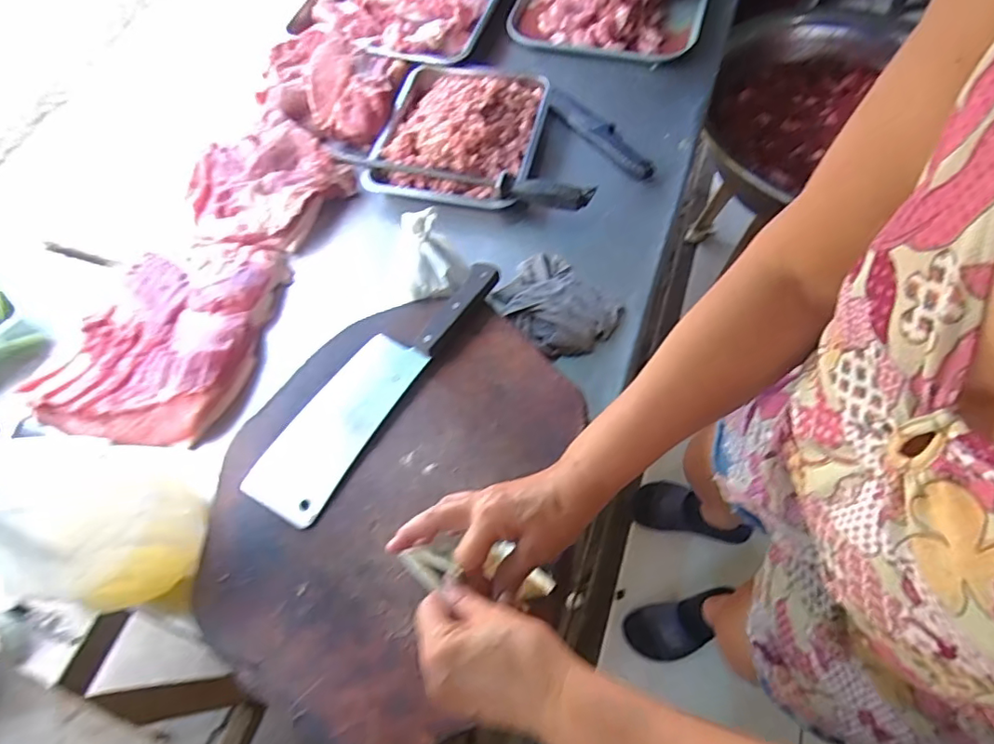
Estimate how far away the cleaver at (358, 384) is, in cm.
62.5
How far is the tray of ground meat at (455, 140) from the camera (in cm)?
89.8
